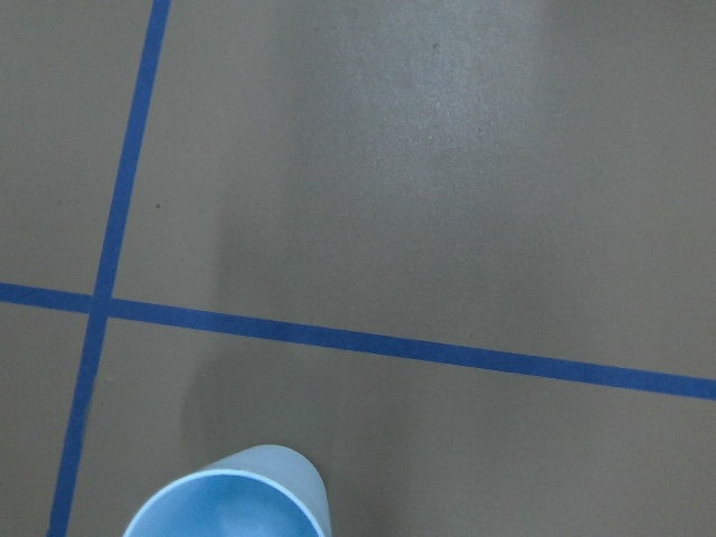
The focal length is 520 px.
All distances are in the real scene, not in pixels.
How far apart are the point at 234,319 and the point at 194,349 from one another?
0.026m

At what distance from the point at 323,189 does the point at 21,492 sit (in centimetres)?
22.0

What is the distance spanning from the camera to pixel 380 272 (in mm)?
269

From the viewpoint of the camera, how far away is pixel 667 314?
0.263m

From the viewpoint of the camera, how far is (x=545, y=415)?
0.259 metres

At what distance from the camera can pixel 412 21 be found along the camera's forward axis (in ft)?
0.926

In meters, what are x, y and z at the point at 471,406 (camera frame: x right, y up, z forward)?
(0.057, -0.071, 0.261)

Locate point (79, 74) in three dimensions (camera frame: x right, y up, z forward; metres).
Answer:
(-0.154, 0.106, 0.284)

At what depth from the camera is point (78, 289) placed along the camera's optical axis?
0.894 ft

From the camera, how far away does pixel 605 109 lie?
27.4 cm

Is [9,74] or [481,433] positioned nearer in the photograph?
[481,433]

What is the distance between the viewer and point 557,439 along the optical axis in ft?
0.847

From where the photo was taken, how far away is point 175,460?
0.262 metres

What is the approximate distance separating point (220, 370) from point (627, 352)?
0.680 ft

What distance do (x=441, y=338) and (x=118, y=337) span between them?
0.551ft

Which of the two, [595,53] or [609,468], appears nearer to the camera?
[609,468]

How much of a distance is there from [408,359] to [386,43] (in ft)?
0.560

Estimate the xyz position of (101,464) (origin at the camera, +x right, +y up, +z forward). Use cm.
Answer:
(-13.1, -10.1, 26.3)

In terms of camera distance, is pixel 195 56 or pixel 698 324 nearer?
pixel 698 324

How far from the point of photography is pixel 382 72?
0.280m

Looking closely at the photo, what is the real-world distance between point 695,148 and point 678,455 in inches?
6.24
